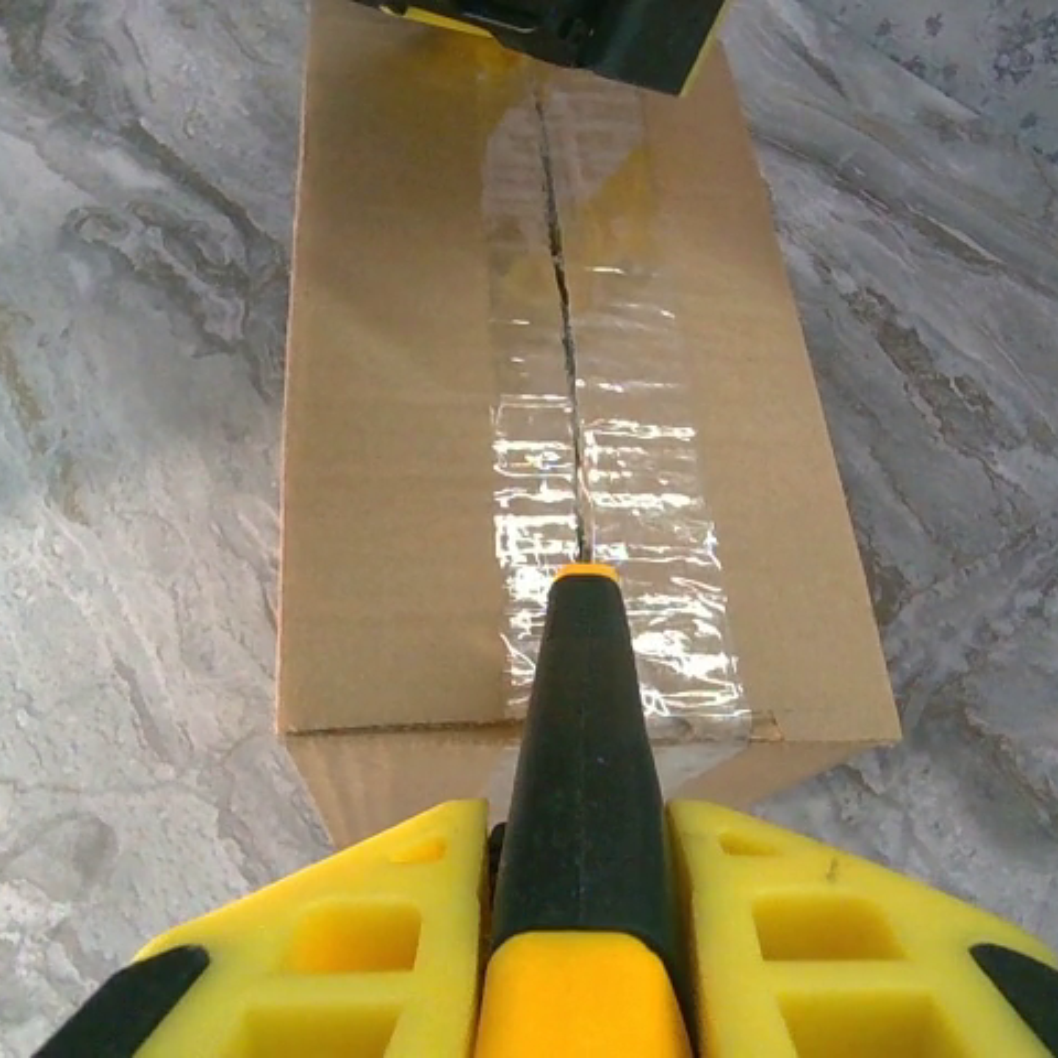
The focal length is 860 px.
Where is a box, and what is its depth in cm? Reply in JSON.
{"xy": [547, 358], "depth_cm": 21.1}
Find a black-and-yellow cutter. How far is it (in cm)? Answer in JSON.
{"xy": [622, 924], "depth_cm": 6.8}
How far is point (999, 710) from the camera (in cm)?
39.0
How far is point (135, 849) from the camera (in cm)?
30.4
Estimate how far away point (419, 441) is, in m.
0.19
